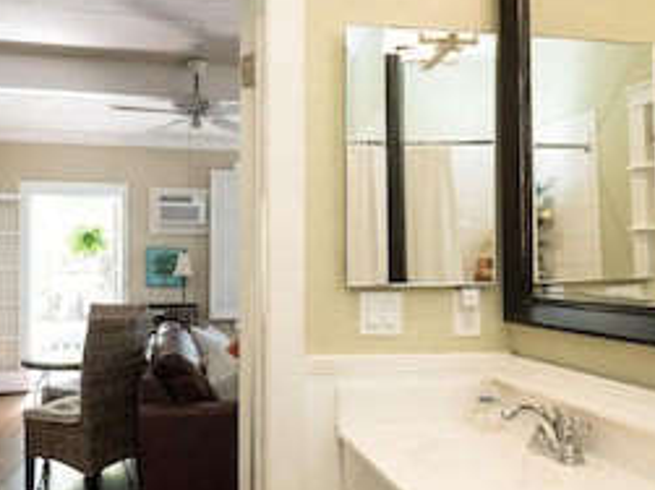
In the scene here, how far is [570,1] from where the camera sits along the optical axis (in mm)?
1594

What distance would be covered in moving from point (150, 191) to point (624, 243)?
5693mm

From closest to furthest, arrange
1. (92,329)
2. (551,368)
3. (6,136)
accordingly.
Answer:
(551,368), (92,329), (6,136)

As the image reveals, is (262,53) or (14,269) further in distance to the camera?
(14,269)

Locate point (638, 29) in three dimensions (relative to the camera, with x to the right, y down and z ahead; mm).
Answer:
(678, -468, 1412)

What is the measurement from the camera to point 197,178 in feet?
21.9

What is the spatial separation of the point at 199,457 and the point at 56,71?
2.95 m

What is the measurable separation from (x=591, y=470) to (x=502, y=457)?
213 millimetres

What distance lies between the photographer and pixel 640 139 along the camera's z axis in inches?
55.3

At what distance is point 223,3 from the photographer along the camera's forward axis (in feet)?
10.7

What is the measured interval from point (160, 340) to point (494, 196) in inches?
98.7

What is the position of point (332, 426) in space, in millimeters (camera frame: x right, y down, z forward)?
(11, 497, 1696)

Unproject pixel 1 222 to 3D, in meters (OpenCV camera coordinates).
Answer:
(-3.29, -0.21, 6.27)

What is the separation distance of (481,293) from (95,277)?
544 cm

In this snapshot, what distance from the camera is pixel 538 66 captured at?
1684 mm

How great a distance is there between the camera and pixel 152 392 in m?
3.00

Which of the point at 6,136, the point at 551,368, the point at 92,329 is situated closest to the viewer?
the point at 551,368

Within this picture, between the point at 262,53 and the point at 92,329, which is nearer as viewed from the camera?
the point at 262,53

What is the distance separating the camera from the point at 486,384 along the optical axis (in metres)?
1.80

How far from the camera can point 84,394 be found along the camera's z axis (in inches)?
126

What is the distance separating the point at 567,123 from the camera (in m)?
1.61

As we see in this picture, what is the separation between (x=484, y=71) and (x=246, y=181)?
29.2 inches

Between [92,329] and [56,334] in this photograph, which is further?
[56,334]
